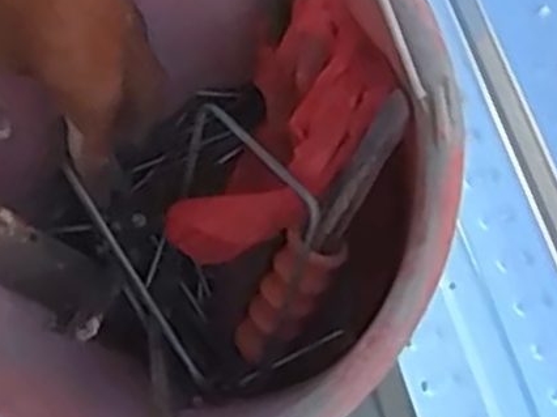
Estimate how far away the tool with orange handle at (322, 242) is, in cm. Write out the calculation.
Edges: (407, 98), (247, 361)
True size ≈ 15.9 cm
Size in the image = √((407 - 247)² + (361 - 98)²) = 308 px
Focal length ≈ 940 px
Depth = focal length · true size / size in the image = 940 · 15.9 / 308 = 48.5 cm
